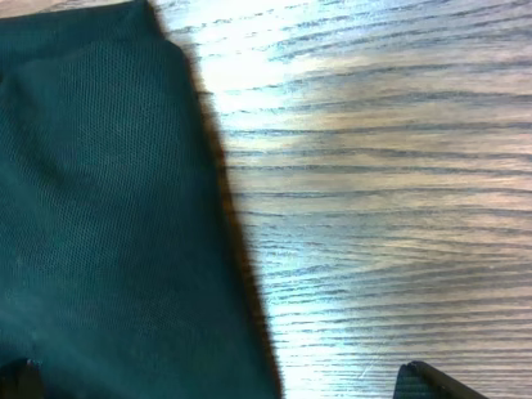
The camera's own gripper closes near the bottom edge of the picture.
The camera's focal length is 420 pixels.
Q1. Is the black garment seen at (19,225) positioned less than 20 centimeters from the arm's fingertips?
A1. yes

